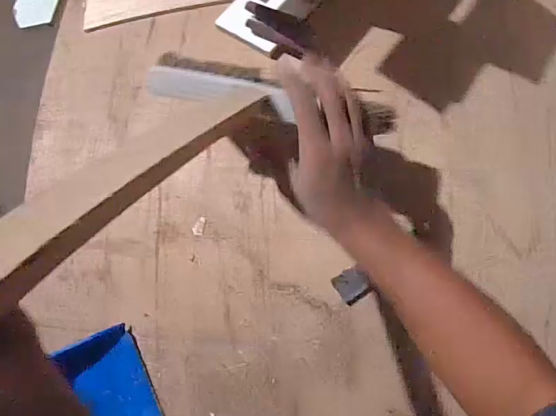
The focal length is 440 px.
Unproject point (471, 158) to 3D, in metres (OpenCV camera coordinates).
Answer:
(0.296, -0.080, 0.623)

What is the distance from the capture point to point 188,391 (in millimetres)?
579

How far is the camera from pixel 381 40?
0.66m

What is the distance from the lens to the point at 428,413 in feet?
1.82

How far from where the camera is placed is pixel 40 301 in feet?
1.99

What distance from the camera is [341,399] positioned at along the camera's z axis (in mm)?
569

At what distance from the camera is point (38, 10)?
2.253ft

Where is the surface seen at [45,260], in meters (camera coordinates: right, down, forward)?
(-0.101, 0.021, 0.169)

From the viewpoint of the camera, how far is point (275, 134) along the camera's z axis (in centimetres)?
43.3

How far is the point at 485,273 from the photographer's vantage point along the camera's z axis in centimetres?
59.4

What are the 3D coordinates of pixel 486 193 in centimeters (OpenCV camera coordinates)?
(31.7, -2.6, 61.2)

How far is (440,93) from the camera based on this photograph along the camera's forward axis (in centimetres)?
64.2
